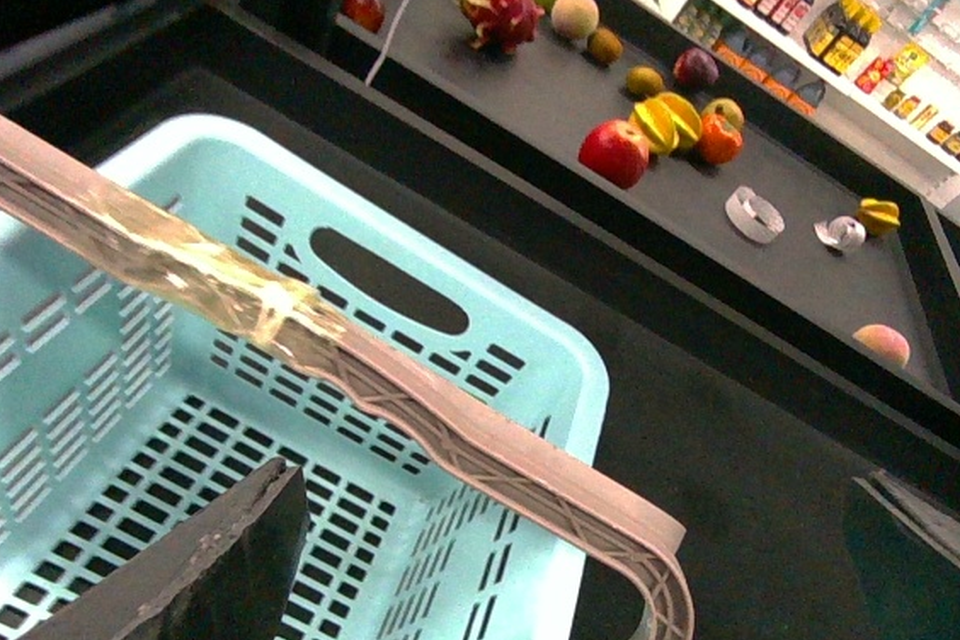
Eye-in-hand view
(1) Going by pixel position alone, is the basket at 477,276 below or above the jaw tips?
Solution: above
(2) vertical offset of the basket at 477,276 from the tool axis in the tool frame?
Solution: 9.3 cm down
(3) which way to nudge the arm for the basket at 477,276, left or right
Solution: left
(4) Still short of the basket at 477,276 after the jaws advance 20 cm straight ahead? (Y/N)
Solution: Y
